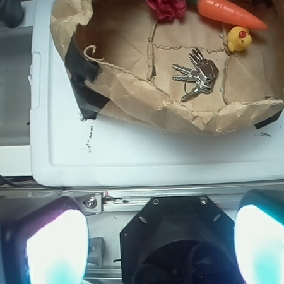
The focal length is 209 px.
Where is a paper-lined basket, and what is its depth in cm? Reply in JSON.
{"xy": [151, 110], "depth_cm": 16.4}
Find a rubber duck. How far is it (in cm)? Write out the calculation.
Pixel: (239, 39)
Endpoints: (239, 26), (239, 52)
Span in the image = 52 - 26 = 26 px
True span ≈ 3.2 cm
Depth = focal length × true span / span in the image = 209 × 3.2 / 26 = 25.7 cm
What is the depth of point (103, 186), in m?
0.279
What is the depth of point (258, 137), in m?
0.278
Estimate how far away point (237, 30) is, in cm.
26.0
